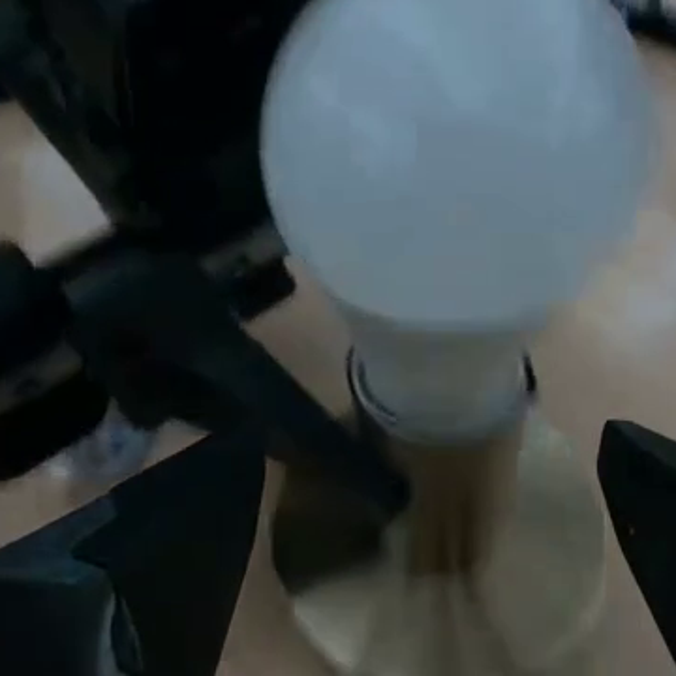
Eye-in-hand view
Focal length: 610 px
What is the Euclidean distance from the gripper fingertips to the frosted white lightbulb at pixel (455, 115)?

5.6cm.

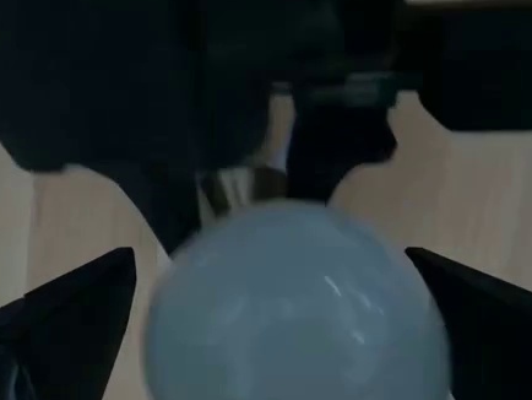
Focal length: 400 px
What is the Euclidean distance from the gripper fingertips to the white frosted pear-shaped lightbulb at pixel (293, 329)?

3.2cm.

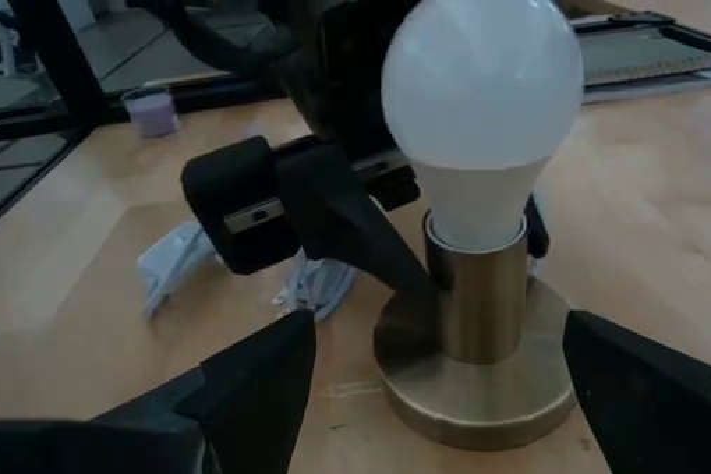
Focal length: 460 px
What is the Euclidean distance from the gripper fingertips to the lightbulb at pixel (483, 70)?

6.4cm.

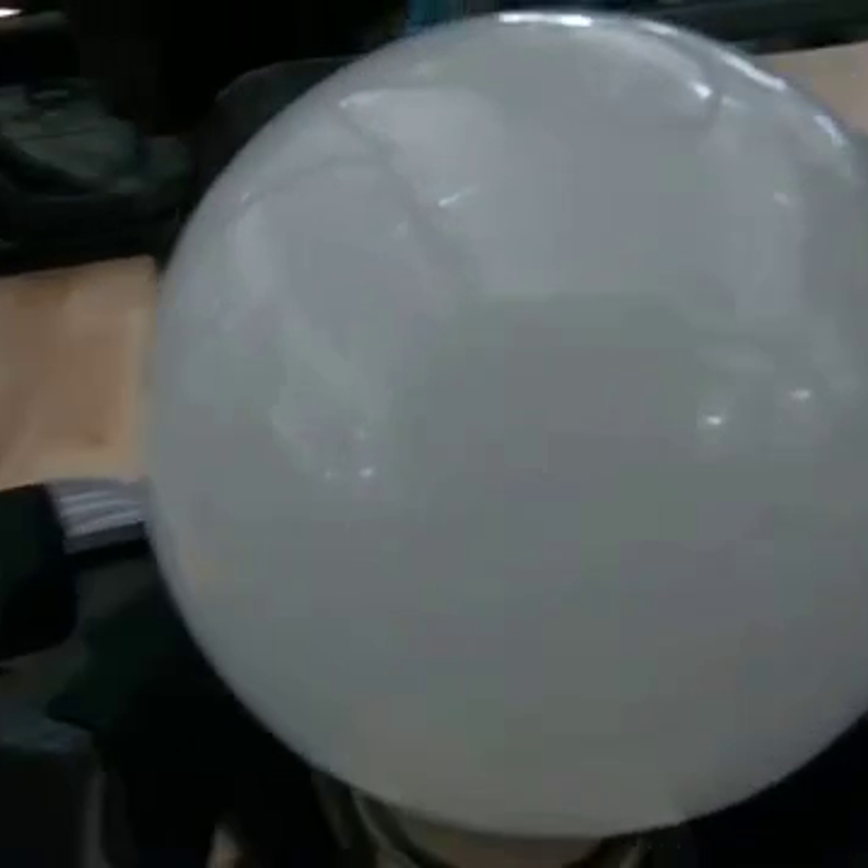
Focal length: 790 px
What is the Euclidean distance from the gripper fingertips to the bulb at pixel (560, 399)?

5.9cm.

